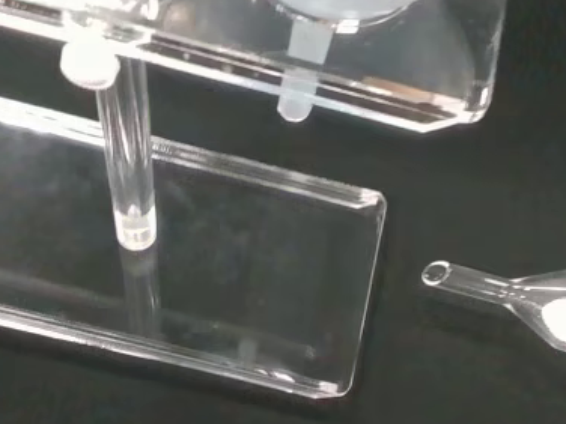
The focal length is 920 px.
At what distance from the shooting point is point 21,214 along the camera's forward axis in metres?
0.38

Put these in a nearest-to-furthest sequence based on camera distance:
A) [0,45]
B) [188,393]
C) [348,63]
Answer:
[348,63]
[188,393]
[0,45]

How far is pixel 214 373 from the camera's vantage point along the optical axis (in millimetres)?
359

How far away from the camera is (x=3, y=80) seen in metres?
0.41

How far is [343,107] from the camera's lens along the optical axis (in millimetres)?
215

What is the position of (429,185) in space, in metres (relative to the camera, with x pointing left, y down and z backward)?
(-0.066, -0.012, -0.411)

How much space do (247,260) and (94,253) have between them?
0.06m

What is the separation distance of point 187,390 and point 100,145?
0.12m

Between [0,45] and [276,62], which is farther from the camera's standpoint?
[0,45]

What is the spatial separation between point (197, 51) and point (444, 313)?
0.20 metres

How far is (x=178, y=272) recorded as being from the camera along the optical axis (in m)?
0.38

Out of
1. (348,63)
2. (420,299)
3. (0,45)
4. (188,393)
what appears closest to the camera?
(348,63)

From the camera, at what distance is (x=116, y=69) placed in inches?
9.63

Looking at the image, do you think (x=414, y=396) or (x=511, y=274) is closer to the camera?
(x=414, y=396)

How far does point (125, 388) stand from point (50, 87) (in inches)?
5.64

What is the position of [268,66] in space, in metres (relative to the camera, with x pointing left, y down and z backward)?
(0.003, -0.033, -0.213)

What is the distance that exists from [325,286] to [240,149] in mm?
75

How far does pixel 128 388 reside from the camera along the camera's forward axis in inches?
13.92

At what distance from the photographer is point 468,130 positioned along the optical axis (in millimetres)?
427

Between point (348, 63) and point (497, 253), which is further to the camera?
point (497, 253)

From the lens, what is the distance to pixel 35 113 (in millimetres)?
407

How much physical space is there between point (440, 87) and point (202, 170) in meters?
0.20

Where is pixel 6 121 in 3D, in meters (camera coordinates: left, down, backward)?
(0.118, -0.039, -0.403)
